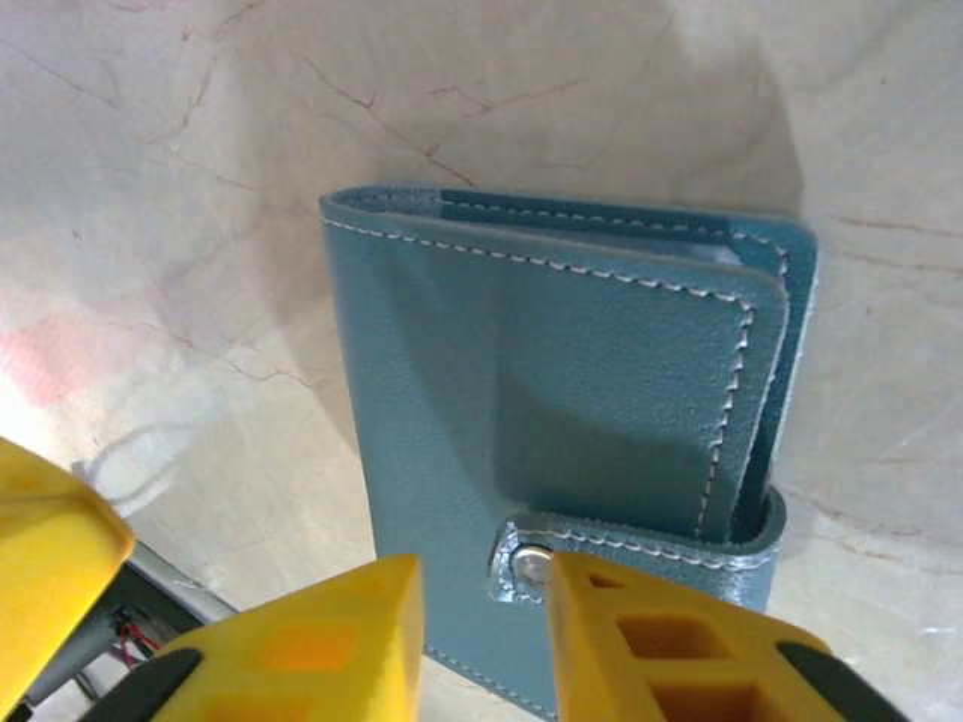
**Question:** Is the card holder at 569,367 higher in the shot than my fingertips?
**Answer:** yes

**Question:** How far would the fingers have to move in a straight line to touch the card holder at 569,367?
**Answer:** 3.8 centimetres

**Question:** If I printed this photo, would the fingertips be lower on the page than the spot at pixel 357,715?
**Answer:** no

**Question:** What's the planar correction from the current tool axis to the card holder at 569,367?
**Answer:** 1.2 centimetres right / 3.6 centimetres up

